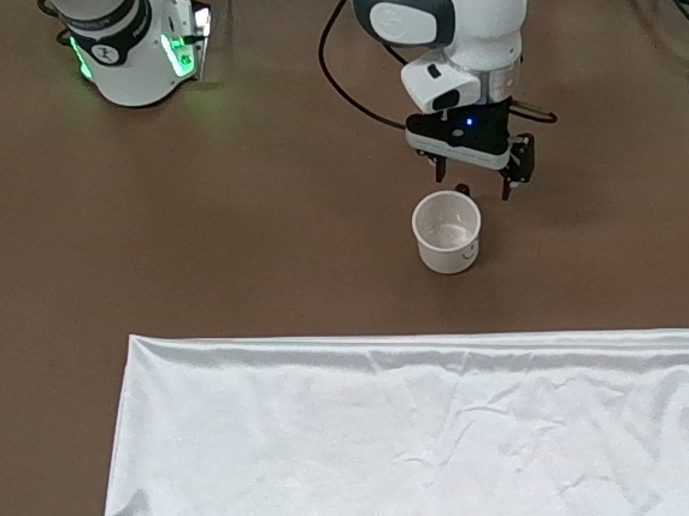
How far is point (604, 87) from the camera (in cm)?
126.5
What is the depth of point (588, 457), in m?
1.060
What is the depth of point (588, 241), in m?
1.177
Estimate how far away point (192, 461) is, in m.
1.074
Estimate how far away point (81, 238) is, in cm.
119.8
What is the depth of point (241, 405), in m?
1.099
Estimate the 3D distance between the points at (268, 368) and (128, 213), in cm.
35.2
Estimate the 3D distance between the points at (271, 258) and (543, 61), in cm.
53.6
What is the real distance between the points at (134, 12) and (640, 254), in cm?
81.6
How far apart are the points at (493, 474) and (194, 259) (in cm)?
54.7
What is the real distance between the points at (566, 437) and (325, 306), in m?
0.392
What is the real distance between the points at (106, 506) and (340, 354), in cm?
36.4
